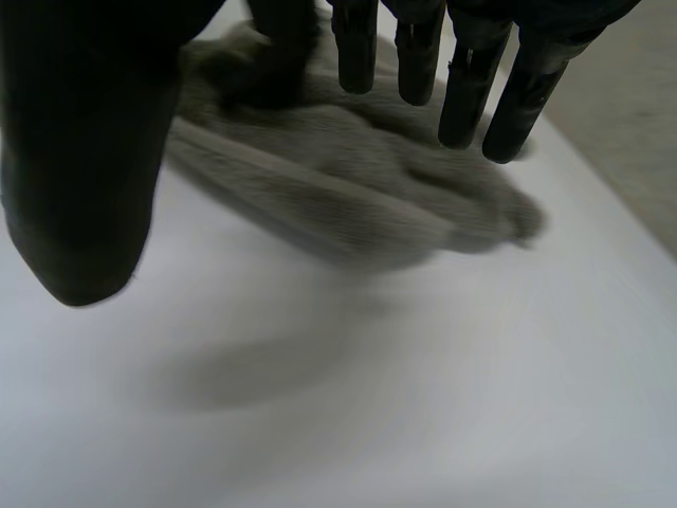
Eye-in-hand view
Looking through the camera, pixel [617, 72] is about 65.1 centimeters away.
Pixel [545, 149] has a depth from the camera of 65.5 centimeters.
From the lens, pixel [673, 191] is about 57.8 centimeters away.
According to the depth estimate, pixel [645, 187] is 60.7 centimeters from the camera.
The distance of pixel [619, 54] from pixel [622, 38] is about 2.4 centimeters.
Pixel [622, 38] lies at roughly 64.9 centimeters from the camera.
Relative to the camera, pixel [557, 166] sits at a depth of 62.7 centimeters.
